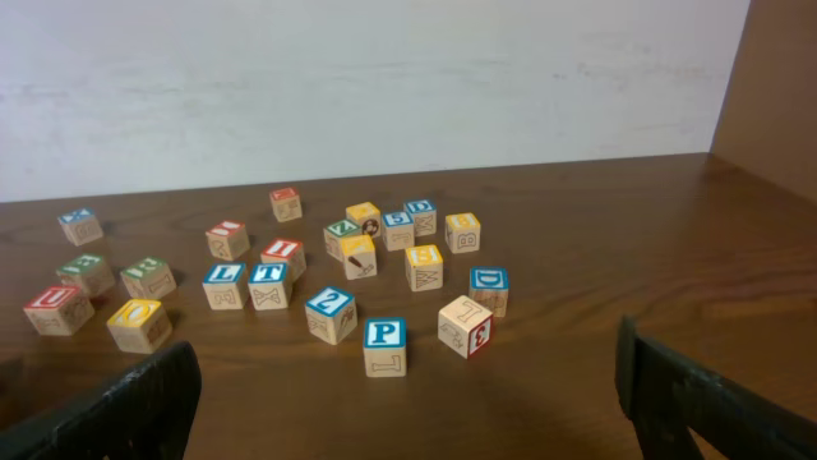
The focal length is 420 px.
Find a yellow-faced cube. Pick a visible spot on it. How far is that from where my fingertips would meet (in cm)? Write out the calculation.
Where the fingertips would meet: at (403, 380), depth ≈ 9.5 cm
Yellow-faced cube: at (424, 257), depth ≈ 38.1 cm
Forward = object depth - fingertip depth = 38.1 - 9.5 = 28.6 cm
Right of the fingertips ≈ 1.8 cm
Down from the fingertips ≈ -0.8 cm
Total distance = √(forward² + right² + down²) = √(28.6² + 1.8² + (-0.8)²) = 28.7 cm
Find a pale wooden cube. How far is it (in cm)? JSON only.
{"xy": [141, 326], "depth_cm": 31.3}
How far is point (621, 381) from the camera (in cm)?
9.4
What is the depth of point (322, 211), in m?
0.53
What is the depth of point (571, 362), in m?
0.31
